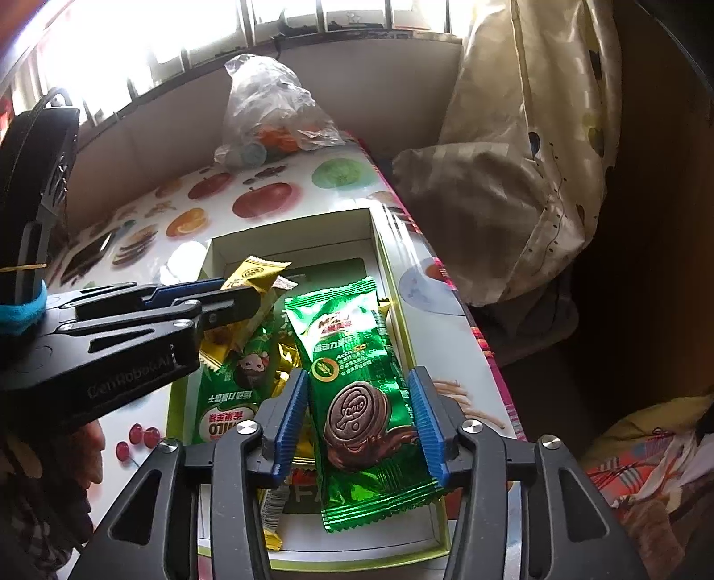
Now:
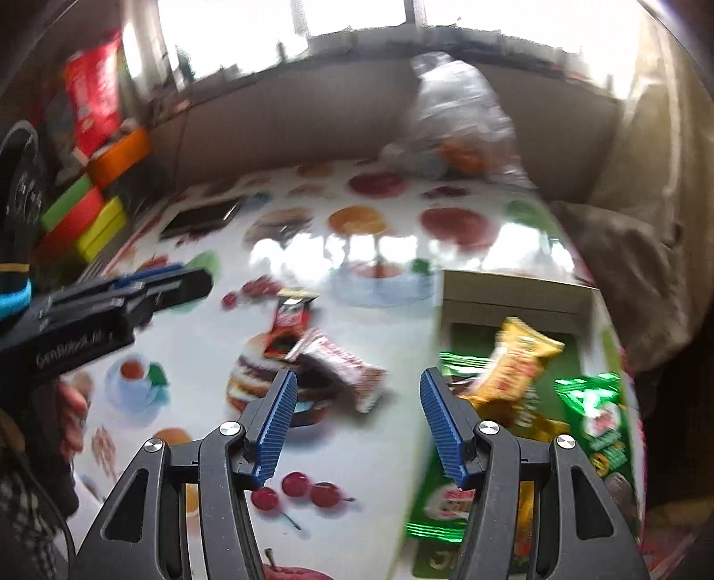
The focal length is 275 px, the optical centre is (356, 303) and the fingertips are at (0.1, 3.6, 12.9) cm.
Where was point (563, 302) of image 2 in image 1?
[342, 231]
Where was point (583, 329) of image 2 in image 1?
[372, 250]
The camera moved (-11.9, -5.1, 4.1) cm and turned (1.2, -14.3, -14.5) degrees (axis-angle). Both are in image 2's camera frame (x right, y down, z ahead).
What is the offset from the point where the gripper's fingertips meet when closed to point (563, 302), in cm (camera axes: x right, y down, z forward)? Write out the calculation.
Same point in image 1: (342, 231)
Lens distortion: too large to triangulate
Estimated depth ≈ 18.9 cm
Right of the camera ≈ 18.0 cm
Down from the camera ≈ -0.1 cm
Offset = (right, down, depth) - fingertips = (18.0, -0.1, 18.9) - (0.1, 3.6, 12.9) = (17.9, -3.7, 6.0) cm
Would closing now pinch that exact spot? no
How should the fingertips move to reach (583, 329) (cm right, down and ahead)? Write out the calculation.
Same point in image 1: (372, 250)
Lens distortion: too large to triangulate
Estimated depth ≈ 18.1 cm
Right of the camera ≈ 20.1 cm
Down from the camera ≈ 2.3 cm
Offset = (right, down, depth) - fingertips = (20.1, 2.3, 18.1) - (0.1, 3.6, 12.9) = (20.0, -1.3, 5.2) cm
Would closing now pinch that exact spot? no
